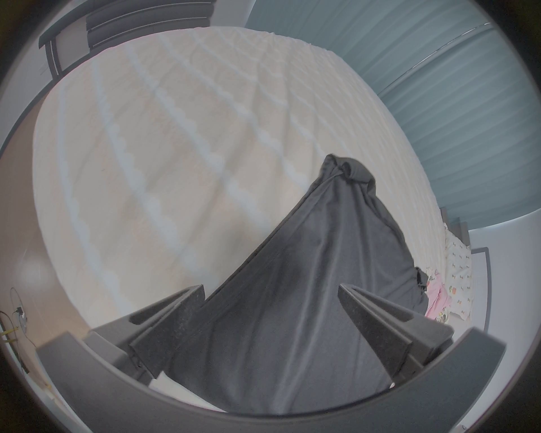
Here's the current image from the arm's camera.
- Which one is more distant from the lens: pixel <238, 140> or pixel <271, 105>?
- Pixel <271, 105>.
- Which one is more distant from the lens: pixel <369, 245> or pixel <299, 187>?
- Pixel <369, 245>.
- Which one is more distant from the lens: pixel <183, 236> or pixel <310, 320>?
- Pixel <310, 320>.
- How far from the camera would you say pixel <244, 290> is? (in centimetres)
- 12.5 cm.
- How long would a straight line from pixel <271, 105> to pixel <299, 187> be? (in centimetres)
- 14.0 cm.
- How far off is pixel <238, 140> from pixel <310, 320>? (in centimetres)
- 22.4 cm.
